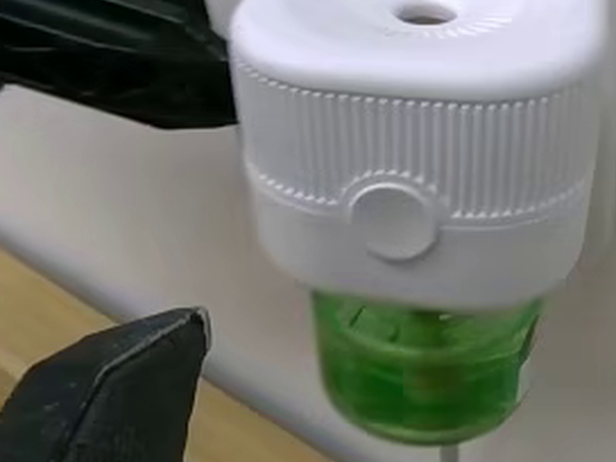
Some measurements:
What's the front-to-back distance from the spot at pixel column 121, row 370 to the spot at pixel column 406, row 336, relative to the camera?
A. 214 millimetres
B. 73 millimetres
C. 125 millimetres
B
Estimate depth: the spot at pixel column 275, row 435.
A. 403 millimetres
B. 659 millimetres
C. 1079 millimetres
A
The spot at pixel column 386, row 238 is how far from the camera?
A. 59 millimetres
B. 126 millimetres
B
